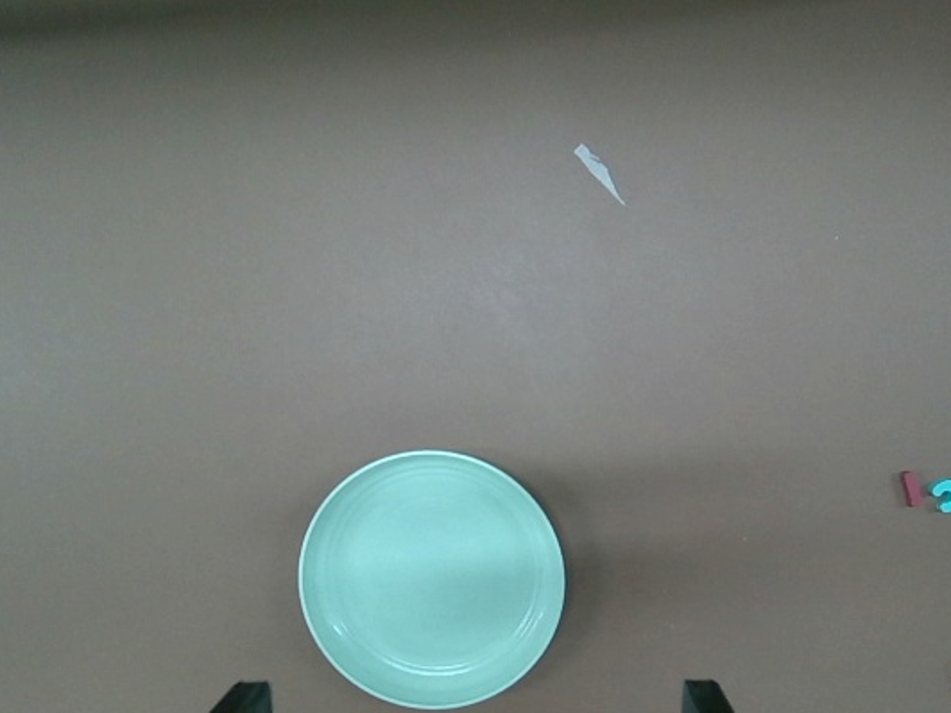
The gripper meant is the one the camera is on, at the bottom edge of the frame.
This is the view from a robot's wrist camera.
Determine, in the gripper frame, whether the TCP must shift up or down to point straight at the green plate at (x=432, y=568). down
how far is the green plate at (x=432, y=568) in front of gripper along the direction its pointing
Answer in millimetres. 363
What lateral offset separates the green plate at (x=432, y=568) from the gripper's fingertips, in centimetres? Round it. left by 6
